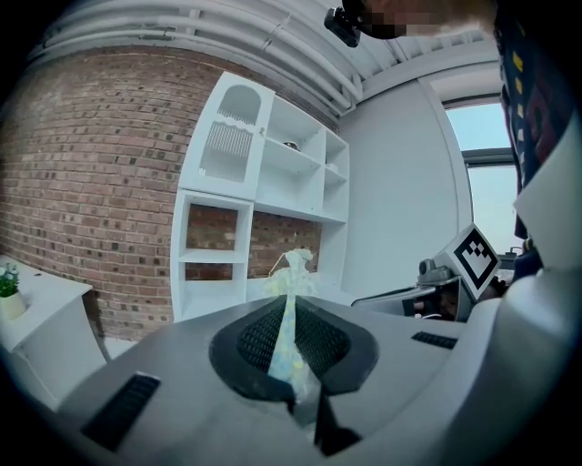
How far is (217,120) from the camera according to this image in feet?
1.448

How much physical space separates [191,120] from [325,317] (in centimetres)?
112.1

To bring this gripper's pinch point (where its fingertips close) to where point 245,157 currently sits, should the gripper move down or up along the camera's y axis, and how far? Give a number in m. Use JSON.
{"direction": "up", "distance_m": 0.366}

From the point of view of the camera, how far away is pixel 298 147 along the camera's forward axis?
97.8 centimetres

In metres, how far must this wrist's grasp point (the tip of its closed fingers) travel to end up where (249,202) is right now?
0.513

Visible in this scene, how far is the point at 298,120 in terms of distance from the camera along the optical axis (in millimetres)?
775

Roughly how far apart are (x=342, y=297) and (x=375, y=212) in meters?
0.754

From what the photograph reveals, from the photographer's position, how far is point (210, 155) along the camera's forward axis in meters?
0.452

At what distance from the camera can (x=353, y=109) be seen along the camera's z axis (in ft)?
3.740

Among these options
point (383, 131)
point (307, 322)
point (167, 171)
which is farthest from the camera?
point (383, 131)

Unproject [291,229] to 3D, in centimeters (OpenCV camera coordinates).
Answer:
(0.4, -0.6, 108.5)

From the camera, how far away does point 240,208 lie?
2.219 ft

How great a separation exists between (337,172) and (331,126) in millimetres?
949

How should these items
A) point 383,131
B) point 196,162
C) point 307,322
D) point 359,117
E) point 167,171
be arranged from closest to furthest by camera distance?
point 307,322
point 196,162
point 167,171
point 383,131
point 359,117

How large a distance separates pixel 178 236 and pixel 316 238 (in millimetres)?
1067

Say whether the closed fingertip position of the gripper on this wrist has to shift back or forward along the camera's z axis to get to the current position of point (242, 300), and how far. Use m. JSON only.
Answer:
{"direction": "forward", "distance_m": 0.449}

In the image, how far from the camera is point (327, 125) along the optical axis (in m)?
1.343

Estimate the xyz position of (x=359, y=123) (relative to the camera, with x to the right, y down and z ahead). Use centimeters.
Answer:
(76.2, -119.2, 119.9)

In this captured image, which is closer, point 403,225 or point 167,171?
point 167,171

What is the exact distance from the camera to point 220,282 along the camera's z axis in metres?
0.702

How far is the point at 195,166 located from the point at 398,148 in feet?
4.792

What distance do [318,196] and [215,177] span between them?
58.2 centimetres

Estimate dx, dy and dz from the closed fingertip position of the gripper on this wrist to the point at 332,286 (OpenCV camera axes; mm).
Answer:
(321, 389, 910)

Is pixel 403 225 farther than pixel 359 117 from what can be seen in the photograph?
No

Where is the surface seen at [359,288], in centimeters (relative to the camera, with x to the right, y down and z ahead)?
(61.6, 52.5, 110.2)

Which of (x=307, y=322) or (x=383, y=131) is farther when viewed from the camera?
(x=383, y=131)

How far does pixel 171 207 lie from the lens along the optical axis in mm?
609
